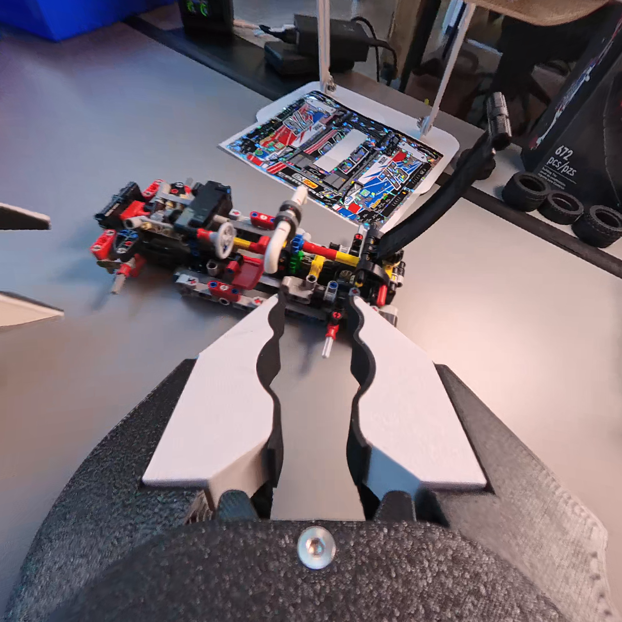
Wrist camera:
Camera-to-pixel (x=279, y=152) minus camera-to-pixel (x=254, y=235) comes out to 109 mm.
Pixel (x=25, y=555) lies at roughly 141 mm from the camera.
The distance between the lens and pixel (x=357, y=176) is 347 mm.
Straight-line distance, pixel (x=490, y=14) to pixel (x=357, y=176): 1841 mm.
